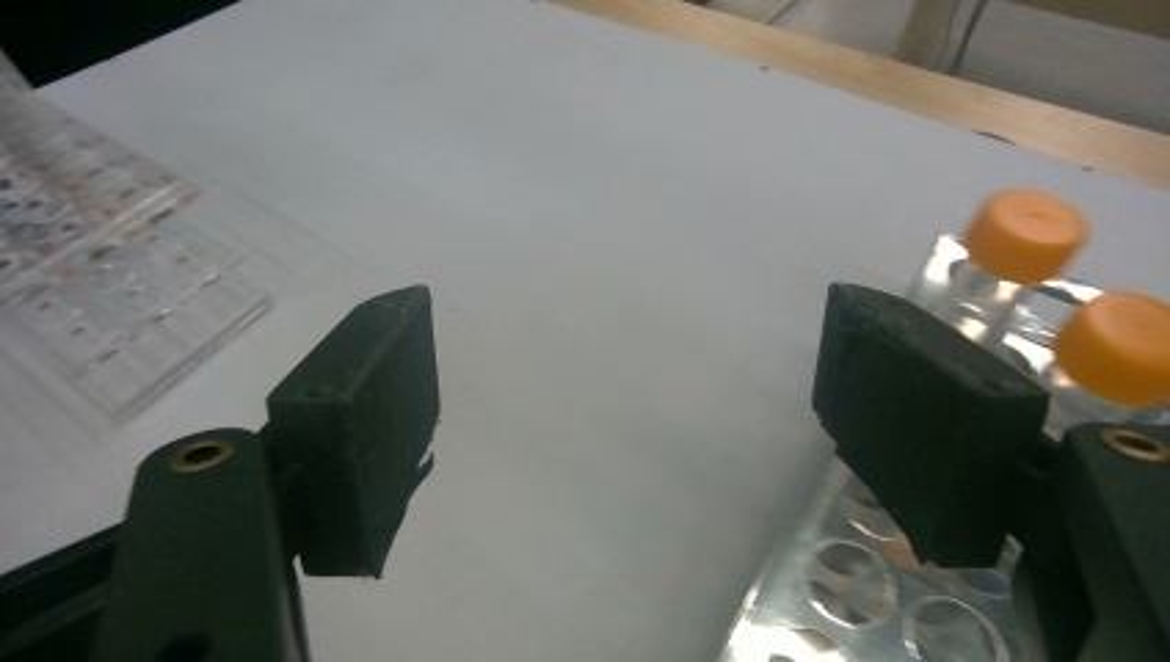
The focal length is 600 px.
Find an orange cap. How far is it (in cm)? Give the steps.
Position in the image: (1025, 235)
Edge pixels: (1001, 276), (1049, 196)
Size in the image = √((1049 − 1001)² + (276 − 196)²) = 93 px
Real size ≈ 2.1 cm
Depth = focal length × real size / size in the image = 600 × 2.1 / 93 = 13.5 cm
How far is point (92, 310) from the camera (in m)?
0.270
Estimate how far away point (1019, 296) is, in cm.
13.5
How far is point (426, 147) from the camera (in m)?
0.363
